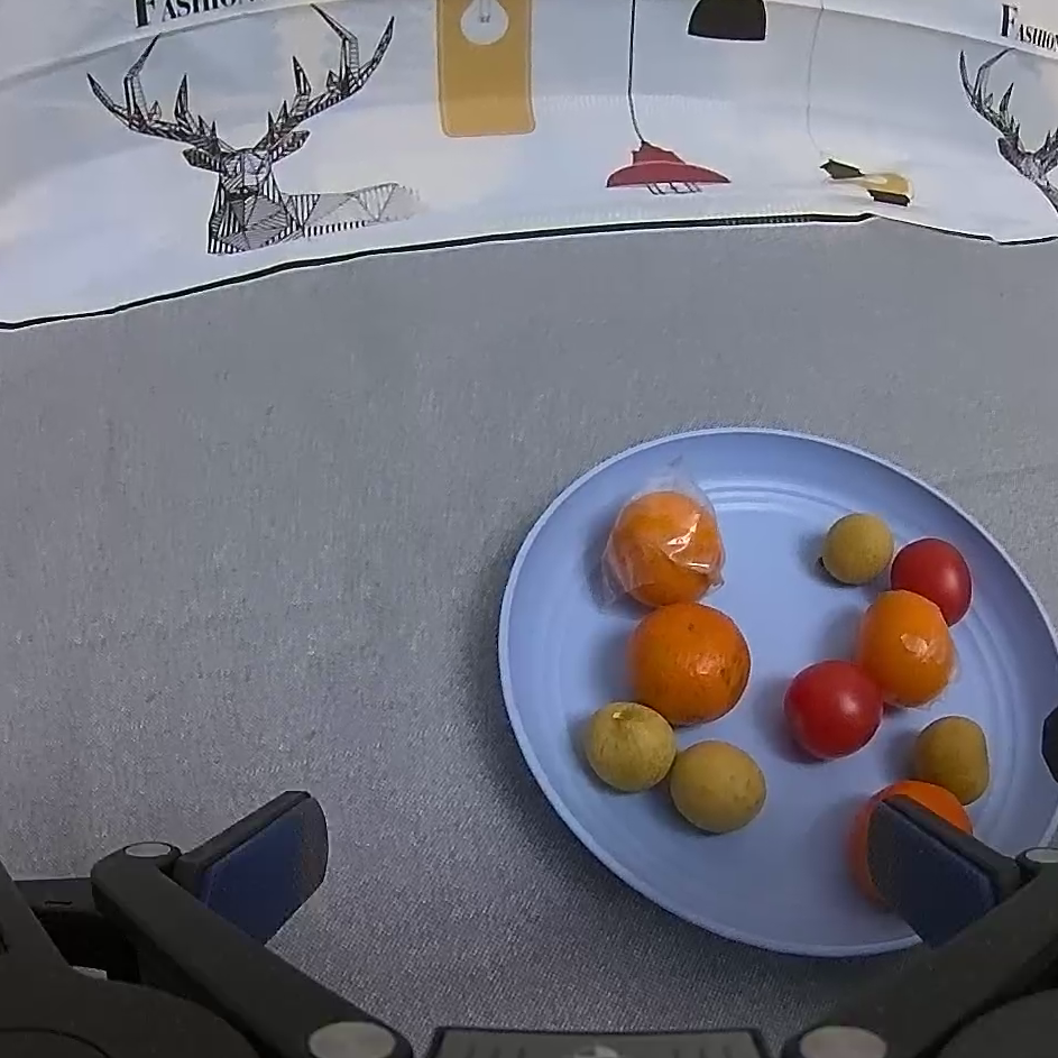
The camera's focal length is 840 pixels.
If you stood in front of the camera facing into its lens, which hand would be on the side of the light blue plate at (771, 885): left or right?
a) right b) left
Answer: b
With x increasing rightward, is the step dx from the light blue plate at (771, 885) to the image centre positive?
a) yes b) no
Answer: b
